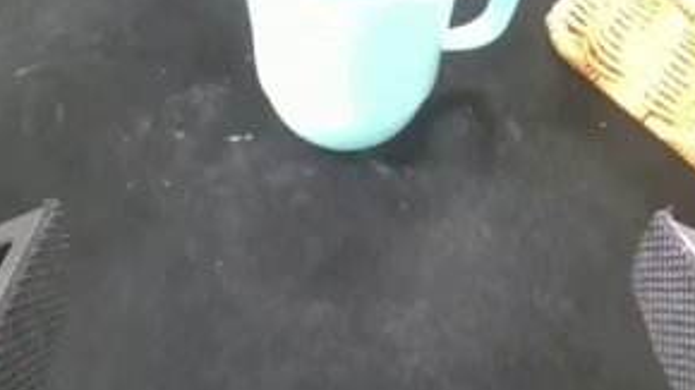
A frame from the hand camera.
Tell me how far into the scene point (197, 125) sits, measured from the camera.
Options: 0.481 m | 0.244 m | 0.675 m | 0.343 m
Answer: 0.343 m
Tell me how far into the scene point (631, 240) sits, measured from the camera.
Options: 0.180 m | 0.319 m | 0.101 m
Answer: 0.319 m
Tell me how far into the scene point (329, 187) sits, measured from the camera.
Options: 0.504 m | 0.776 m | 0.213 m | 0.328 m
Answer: 0.328 m
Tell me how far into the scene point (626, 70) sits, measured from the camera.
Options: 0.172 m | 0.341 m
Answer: 0.341 m
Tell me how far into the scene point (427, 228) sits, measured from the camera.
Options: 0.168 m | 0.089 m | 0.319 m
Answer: 0.319 m
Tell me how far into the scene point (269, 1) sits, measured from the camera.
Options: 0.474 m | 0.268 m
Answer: 0.268 m
